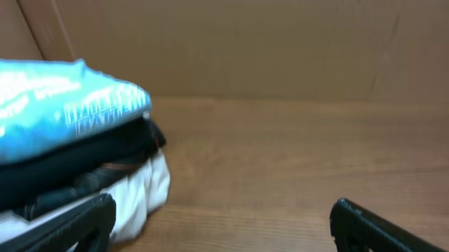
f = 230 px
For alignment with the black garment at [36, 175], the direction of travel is left.
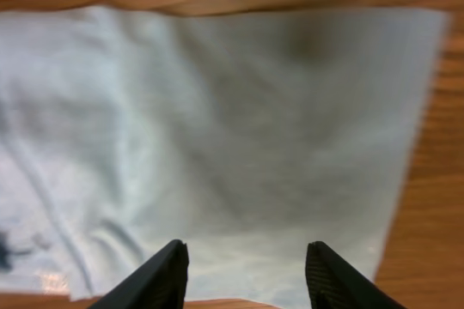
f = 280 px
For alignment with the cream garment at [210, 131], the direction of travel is left.
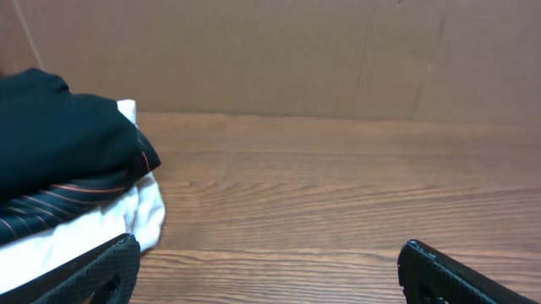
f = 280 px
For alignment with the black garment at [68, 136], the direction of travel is left.
